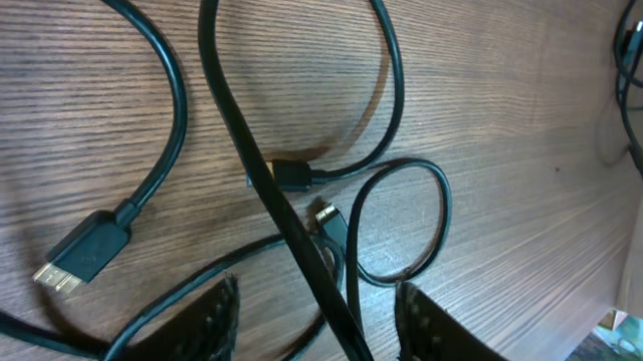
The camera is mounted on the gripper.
<question>Which object has the greater depth, the surface at (79,277) or the surface at (286,256)?</question>
<answer>The surface at (286,256)</answer>
<question>Which object has the greater depth, the surface at (589,65) or the surface at (68,296)?</question>
<answer>The surface at (589,65)</answer>
<question>Which object has the greater depth, the surface at (553,131) or the surface at (612,142)?</question>
<answer>The surface at (612,142)</answer>
